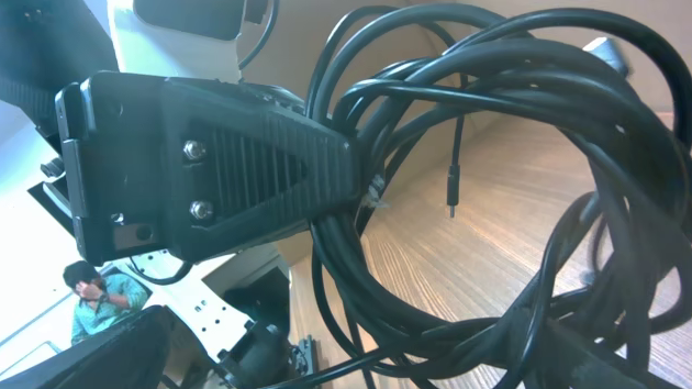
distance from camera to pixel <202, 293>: 0.464 m
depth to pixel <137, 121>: 0.122 m
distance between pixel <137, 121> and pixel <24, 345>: 3.203 m
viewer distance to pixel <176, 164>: 0.124 m
